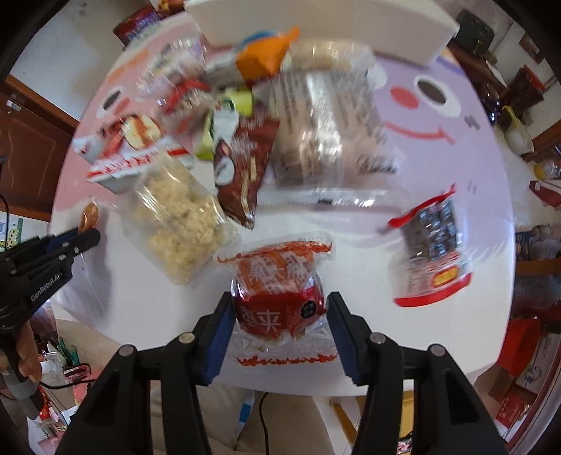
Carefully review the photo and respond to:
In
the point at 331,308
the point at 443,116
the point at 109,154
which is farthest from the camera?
the point at 443,116

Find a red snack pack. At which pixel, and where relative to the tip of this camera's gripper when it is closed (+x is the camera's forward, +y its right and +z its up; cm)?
[278, 297], offset (-3.4, -0.2, 1.1)

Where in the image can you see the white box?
(316, 28)

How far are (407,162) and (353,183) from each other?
0.235 ft

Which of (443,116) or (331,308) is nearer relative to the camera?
(331,308)

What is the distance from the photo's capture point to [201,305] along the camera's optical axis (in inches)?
6.18

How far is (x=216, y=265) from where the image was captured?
158mm

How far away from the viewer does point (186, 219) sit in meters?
0.135

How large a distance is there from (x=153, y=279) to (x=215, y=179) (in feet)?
0.347

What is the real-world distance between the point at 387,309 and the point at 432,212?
0.079 metres

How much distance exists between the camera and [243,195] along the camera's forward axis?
0.141 metres

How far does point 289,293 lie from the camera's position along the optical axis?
96mm

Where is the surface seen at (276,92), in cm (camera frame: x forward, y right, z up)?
(12.3, -0.3, 10.3)

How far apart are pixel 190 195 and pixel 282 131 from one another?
0.075 m

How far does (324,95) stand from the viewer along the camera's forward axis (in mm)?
116

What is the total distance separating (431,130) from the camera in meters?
0.149

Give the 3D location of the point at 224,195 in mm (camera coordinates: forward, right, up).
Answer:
(142, -39, 31)

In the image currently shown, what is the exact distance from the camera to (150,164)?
14.1 cm

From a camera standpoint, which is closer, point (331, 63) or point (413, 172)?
point (331, 63)
